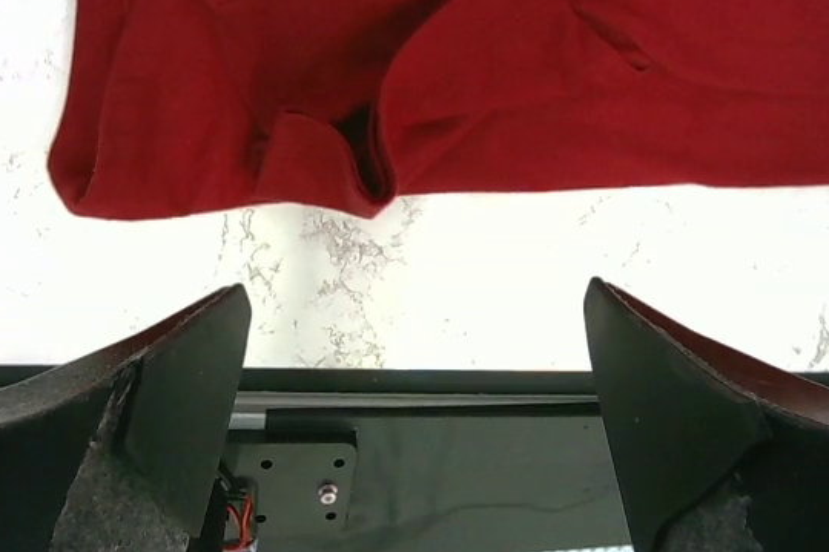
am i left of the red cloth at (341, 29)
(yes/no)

No.

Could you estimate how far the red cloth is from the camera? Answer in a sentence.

I'd estimate 0.254 m.

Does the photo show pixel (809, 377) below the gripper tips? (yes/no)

Yes.

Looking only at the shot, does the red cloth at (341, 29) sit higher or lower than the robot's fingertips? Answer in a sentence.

In the shot, the red cloth at (341, 29) appears higher than the robot's fingertips.

